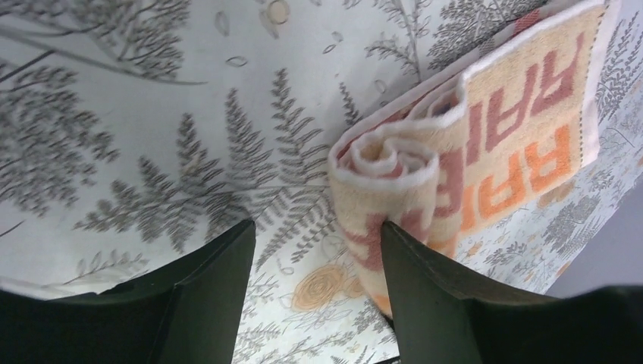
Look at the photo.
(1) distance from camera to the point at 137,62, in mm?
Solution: 95mm
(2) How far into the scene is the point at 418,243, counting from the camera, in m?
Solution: 0.113m
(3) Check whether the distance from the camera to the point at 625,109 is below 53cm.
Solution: Yes
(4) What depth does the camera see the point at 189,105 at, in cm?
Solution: 10.9cm
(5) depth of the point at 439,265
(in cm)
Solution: 9.2cm
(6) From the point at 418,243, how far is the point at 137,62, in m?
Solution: 0.106m
